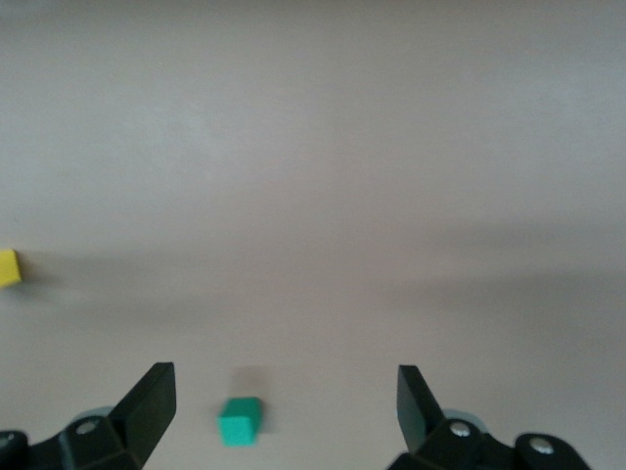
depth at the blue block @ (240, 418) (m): 0.557
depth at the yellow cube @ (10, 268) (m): 0.580
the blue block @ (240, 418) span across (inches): 2.6
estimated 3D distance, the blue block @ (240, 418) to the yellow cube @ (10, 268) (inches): 16.7
